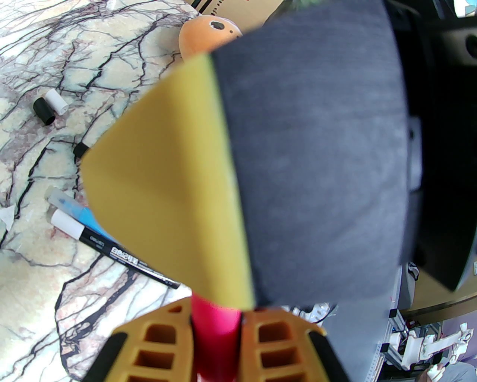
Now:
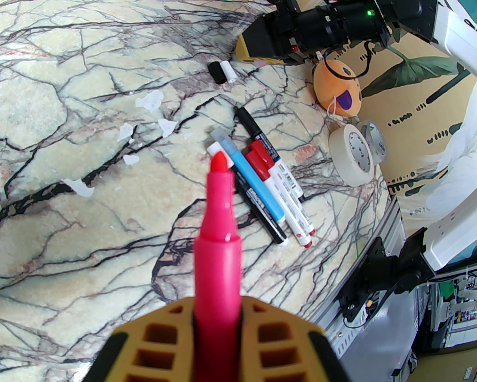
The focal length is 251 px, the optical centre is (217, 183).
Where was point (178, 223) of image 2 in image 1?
[58, 315]
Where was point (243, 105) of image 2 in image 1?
[83, 136]
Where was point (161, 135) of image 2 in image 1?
[6, 230]
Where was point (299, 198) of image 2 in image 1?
hidden
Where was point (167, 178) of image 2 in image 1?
[28, 275]
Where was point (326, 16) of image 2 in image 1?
moved
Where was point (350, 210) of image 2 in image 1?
hidden
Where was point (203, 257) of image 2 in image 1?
moved
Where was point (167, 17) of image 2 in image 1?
out of view
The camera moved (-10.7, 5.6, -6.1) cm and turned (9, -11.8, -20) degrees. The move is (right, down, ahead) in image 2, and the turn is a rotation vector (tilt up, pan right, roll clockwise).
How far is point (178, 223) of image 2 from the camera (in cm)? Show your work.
Match in image 1: (58, 315)
Lens distortion: too large to triangulate
Estimated depth ≈ 23.4 cm
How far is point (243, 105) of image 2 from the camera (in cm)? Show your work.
Match in image 1: (83, 136)
Lens distortion: too large to triangulate
Estimated depth ≈ 32.5 cm
